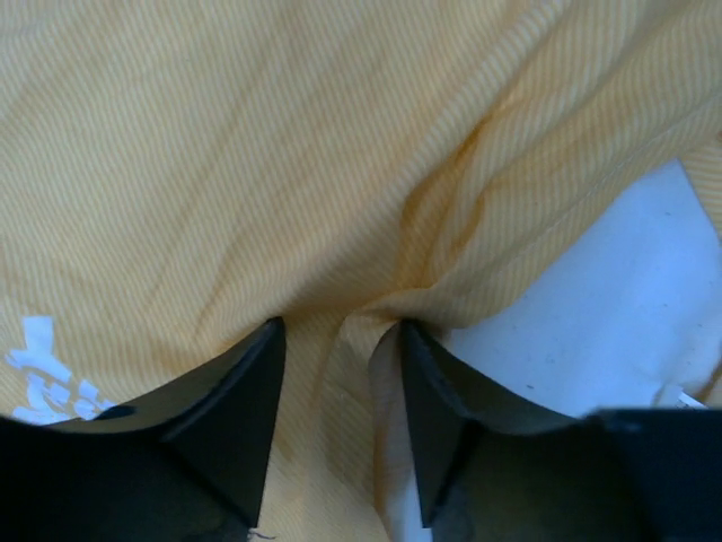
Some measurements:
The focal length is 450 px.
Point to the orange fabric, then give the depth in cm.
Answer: (339, 169), 13.1 centimetres
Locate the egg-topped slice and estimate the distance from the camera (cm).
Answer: egg-topped slice not visible
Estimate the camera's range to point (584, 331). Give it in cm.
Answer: roughly 15.1 centimetres
